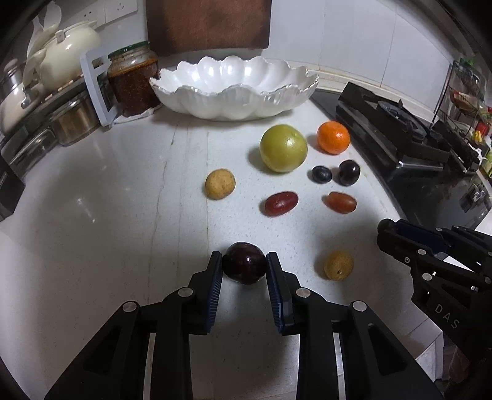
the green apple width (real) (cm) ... 5
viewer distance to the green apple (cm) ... 16
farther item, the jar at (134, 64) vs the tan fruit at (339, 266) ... jar
